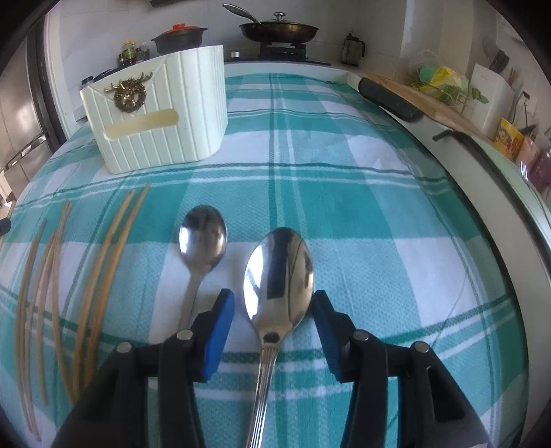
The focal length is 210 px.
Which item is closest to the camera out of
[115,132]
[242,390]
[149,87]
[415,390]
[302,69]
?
[415,390]

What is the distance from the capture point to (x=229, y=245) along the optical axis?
147 mm

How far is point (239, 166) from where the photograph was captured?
0.670 ft

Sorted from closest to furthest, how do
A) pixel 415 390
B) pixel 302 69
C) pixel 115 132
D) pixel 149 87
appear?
pixel 415 390 → pixel 149 87 → pixel 115 132 → pixel 302 69

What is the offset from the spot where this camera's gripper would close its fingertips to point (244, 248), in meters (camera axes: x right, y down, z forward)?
(-0.020, -0.030, 0.017)

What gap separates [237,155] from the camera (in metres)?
0.216

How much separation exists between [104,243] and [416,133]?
0.444 metres

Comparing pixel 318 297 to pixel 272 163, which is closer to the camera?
pixel 318 297

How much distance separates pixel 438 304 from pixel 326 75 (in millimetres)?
667

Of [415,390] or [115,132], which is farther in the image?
[115,132]

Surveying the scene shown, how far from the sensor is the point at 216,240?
13.0cm

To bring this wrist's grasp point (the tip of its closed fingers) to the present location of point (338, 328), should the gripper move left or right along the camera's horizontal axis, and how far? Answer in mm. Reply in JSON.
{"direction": "right", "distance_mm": 27}

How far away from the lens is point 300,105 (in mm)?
331

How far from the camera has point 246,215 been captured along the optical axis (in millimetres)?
164

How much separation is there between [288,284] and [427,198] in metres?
0.192

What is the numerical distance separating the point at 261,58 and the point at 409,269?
774mm

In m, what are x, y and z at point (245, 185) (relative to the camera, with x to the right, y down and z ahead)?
(-0.024, -0.048, 0.187)

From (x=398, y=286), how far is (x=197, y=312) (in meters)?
0.135

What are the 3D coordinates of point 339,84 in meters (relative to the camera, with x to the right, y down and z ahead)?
(0.204, -0.470, 0.499)

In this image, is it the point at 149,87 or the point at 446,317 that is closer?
the point at 446,317

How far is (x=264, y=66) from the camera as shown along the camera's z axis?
474mm

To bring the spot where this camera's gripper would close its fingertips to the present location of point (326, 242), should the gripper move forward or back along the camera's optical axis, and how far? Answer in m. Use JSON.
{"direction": "forward", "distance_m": 0.021}

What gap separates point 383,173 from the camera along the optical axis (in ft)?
0.683

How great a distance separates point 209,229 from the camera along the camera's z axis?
13.0cm

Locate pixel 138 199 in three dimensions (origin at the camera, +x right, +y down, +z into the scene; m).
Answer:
(-0.131, -0.038, 0.174)

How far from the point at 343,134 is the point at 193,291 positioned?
0.267m

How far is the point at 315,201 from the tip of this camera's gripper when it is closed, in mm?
90
